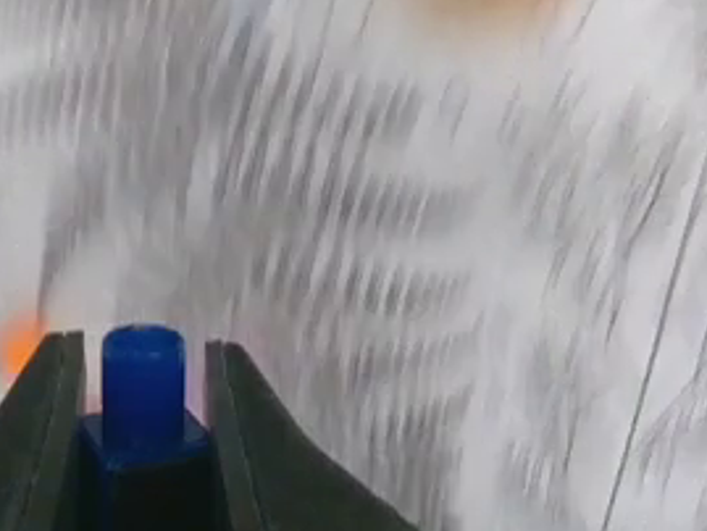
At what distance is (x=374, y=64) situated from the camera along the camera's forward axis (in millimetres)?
228

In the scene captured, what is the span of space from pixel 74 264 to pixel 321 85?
0.070m

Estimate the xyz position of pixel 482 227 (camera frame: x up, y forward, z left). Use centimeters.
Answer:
(0.8, 23.7, -2.5)

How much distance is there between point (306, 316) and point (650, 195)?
0.242 ft

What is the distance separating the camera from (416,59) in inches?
8.93

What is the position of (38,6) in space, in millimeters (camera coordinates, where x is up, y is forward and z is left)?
(55, 231, 67)

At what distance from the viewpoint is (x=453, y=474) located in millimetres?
256

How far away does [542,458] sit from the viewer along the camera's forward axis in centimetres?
25.2

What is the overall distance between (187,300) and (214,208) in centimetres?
2.3

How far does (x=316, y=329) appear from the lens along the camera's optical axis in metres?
0.248

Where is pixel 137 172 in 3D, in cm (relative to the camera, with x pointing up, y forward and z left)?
(2.0, 24.1, 4.7)

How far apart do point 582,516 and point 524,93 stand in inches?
3.67

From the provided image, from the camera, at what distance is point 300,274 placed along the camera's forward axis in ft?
0.803

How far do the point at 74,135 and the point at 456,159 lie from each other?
81 millimetres

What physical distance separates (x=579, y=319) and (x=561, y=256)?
0.014m

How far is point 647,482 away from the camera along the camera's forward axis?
251 mm

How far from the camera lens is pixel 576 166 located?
0.230 m

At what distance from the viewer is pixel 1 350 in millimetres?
261
